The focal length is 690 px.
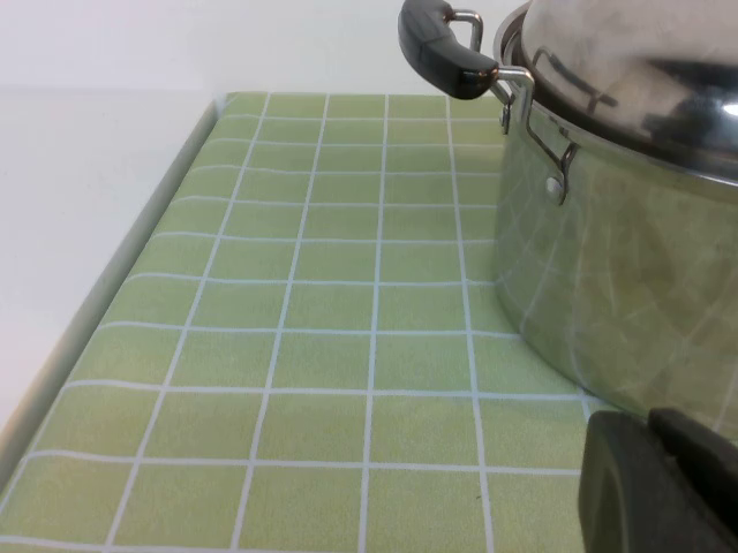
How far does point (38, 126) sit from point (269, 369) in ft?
1.22

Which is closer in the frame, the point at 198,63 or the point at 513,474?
the point at 513,474

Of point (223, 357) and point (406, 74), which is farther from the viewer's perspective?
point (406, 74)

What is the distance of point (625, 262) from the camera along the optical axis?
279mm

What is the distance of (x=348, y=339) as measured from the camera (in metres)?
0.37

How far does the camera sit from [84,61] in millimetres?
626

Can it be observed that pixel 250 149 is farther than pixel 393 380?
Yes

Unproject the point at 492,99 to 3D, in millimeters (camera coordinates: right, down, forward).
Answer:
(112, -163, 611)

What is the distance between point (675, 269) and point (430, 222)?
0.697 feet

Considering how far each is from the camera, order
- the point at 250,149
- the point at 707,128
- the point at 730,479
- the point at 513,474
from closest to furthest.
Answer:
the point at 730,479
the point at 707,128
the point at 513,474
the point at 250,149

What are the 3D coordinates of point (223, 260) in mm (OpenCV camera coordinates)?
(-87, -15, 432)

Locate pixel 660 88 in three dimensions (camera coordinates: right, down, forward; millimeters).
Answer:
(109, -73, 258)

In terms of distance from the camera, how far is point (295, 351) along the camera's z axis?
14.41 inches

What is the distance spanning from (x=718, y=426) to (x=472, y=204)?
0.23m

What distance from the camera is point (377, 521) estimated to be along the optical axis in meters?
0.29

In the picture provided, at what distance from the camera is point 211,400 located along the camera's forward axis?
340 millimetres

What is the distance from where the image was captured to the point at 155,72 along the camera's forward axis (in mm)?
626

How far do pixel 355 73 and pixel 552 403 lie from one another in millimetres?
381

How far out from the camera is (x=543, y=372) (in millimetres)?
349

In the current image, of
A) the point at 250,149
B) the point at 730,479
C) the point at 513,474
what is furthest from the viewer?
the point at 250,149

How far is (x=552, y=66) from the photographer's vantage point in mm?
296

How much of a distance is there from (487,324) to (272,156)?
0.802ft

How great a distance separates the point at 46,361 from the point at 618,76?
306 millimetres
